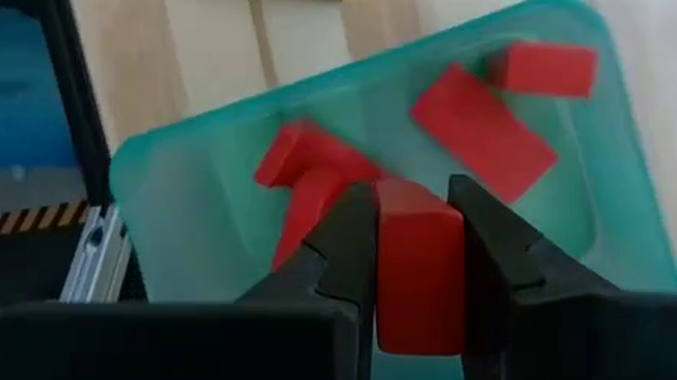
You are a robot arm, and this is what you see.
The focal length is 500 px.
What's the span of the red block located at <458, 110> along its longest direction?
5.7 centimeters
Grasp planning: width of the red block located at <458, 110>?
2.9 centimeters
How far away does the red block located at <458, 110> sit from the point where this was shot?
20.6 centimeters
